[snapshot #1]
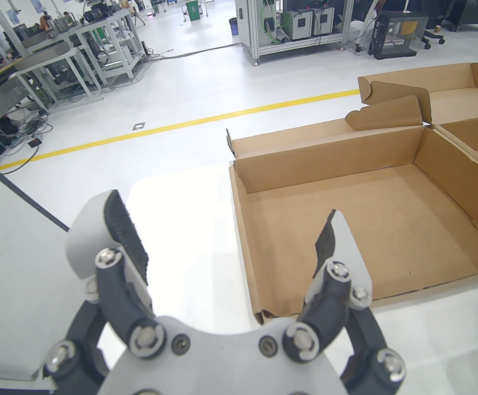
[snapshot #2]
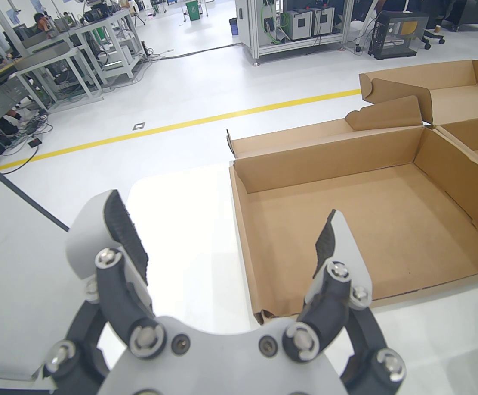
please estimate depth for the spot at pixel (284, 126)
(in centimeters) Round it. 162 centimetres
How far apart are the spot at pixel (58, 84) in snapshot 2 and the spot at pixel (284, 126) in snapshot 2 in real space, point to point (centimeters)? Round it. 326 centimetres
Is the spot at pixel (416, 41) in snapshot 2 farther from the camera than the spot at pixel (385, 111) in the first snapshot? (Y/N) Y
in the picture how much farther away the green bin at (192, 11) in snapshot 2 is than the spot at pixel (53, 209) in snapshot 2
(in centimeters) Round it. 327 centimetres
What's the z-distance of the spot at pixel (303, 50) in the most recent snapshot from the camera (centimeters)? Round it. 265 centimetres
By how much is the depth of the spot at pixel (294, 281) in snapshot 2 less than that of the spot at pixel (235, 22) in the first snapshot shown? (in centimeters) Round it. 301 centimetres
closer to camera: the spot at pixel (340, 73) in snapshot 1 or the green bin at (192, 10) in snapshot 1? the spot at pixel (340, 73) in snapshot 1
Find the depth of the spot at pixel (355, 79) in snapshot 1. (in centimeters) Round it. 200 centimetres
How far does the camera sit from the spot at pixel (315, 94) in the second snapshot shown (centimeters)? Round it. 188 centimetres
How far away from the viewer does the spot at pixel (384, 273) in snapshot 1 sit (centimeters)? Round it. 25 centimetres
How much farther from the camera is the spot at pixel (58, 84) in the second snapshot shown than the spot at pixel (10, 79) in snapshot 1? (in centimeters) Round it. 45 centimetres
